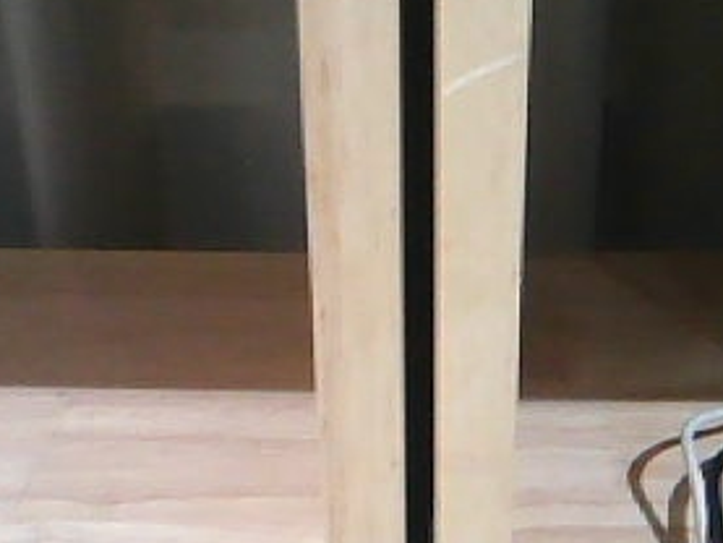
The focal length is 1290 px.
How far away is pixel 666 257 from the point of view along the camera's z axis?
0.563m

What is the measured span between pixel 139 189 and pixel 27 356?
192 mm

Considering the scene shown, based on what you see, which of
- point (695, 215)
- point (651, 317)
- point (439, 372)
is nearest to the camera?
point (439, 372)

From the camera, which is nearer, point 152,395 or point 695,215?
point 152,395

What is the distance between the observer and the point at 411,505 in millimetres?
285

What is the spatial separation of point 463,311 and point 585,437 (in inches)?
7.46

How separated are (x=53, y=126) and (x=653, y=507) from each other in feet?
1.257

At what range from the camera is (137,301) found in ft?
1.738

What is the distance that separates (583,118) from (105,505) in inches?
12.77

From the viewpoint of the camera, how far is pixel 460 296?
0.258 metres

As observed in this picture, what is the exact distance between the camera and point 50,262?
1.868 ft

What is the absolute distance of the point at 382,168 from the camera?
9.65 inches

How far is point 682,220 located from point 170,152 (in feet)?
0.851

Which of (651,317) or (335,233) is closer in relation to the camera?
(335,233)

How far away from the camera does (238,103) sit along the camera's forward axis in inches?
25.59

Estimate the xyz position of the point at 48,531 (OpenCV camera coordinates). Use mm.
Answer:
(-95, 79, 391)

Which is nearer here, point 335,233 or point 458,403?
point 335,233

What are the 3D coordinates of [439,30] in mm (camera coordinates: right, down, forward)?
(14, -43, 234)

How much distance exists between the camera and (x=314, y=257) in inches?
9.86

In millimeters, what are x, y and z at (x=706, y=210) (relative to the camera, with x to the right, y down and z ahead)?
(170, -30, 634)

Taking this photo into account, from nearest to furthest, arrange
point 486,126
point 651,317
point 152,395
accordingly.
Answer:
point 486,126, point 152,395, point 651,317

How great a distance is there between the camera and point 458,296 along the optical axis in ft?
0.846
